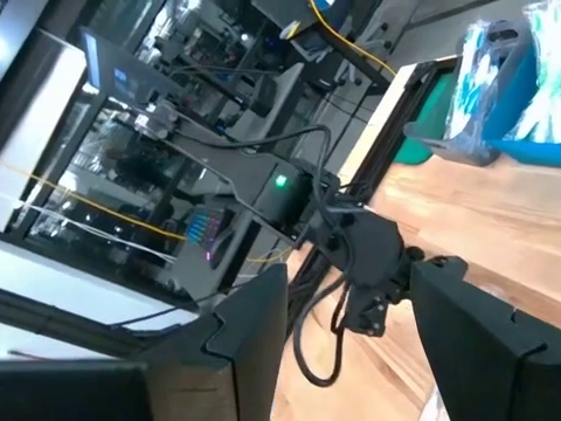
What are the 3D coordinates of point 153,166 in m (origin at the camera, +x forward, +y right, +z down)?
(3.561, -1.133, -0.396)

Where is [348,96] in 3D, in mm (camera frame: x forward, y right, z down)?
(3398, 627, -1035)

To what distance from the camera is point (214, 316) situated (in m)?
0.073

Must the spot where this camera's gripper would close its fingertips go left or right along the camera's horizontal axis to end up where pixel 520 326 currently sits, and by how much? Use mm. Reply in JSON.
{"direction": "right", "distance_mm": 21}

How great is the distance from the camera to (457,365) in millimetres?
75

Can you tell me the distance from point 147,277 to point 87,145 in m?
1.293

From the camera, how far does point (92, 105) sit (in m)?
3.406

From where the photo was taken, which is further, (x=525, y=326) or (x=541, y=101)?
(x=541, y=101)

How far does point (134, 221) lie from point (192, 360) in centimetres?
377.5

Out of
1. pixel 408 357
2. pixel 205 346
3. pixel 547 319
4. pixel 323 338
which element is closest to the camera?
pixel 205 346

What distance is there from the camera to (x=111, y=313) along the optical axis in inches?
139.90

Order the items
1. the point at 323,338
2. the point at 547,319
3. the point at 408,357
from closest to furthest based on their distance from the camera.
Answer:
1. the point at 547,319
2. the point at 408,357
3. the point at 323,338

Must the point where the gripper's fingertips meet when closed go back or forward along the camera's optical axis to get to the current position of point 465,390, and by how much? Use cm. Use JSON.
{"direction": "back", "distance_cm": 3.5}

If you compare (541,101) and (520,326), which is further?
(541,101)

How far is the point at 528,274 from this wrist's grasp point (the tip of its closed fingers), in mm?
380

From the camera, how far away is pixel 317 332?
2.210 ft

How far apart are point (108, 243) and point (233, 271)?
287.7 cm

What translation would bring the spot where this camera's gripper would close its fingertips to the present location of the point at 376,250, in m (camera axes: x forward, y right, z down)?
(0.214, 0.062, 0.016)

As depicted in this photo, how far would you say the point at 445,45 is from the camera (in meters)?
2.441

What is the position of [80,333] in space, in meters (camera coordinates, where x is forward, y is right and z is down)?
(0.616, -0.307, 0.190)

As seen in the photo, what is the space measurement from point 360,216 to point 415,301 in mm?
225

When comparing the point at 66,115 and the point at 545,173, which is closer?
the point at 545,173

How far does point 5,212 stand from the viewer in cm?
332.6

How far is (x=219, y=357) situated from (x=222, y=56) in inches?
153.20

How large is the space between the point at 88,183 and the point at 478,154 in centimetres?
350.5

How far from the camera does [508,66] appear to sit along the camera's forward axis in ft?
1.544

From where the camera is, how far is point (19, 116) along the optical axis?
10.662 feet
